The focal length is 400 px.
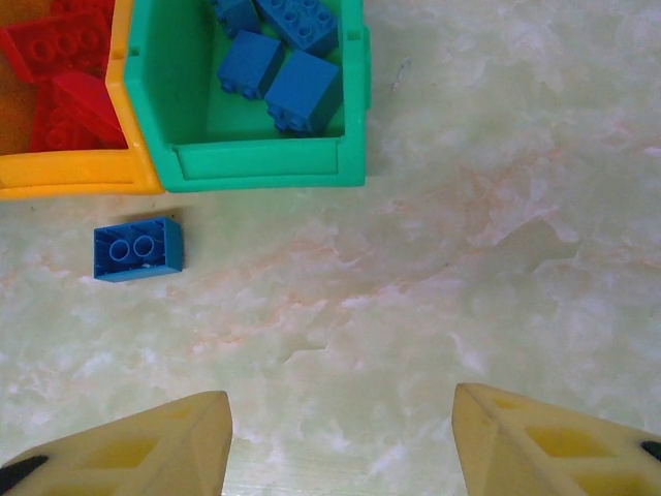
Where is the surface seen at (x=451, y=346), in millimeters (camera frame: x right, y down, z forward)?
(68, 56, 231)

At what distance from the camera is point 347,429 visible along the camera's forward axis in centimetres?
22.8

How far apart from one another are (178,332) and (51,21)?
214mm

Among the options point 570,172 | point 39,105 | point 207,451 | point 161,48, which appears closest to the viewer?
point 207,451

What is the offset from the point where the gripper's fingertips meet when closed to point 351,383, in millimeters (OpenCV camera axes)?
(9, 42, 140)

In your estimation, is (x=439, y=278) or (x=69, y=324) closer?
(x=439, y=278)

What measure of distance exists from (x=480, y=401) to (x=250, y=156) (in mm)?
185

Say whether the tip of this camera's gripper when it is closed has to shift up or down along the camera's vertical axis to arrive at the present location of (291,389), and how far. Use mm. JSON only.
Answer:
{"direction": "down", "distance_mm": 46}

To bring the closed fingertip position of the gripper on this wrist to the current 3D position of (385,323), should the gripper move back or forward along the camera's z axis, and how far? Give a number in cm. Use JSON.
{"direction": "forward", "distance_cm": 14.5}

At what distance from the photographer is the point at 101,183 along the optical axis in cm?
24.1

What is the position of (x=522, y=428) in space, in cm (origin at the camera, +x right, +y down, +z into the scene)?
(3.2, 3.1, 6.9)

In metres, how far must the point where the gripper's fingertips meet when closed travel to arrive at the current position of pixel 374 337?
0.147

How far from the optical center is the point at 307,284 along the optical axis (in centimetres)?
24.9

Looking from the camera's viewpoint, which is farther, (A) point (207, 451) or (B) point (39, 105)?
(B) point (39, 105)

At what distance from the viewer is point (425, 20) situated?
0.280 meters

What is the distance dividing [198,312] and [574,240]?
23.3cm

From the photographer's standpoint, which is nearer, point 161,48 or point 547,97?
point 161,48

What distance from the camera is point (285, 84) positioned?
24.1 centimetres

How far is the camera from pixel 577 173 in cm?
24.4

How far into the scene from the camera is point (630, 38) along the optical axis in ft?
0.851

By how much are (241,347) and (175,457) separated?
0.184 m

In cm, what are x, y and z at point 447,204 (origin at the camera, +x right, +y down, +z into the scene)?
(7.1, -2.8, 25.0)

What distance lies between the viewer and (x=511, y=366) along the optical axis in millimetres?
225

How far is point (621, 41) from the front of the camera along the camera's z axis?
0.259 metres

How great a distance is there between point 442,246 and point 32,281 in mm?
274

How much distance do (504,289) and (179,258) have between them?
0.654 feet

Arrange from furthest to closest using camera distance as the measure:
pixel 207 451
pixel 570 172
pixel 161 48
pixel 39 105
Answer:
pixel 39 105
pixel 570 172
pixel 161 48
pixel 207 451
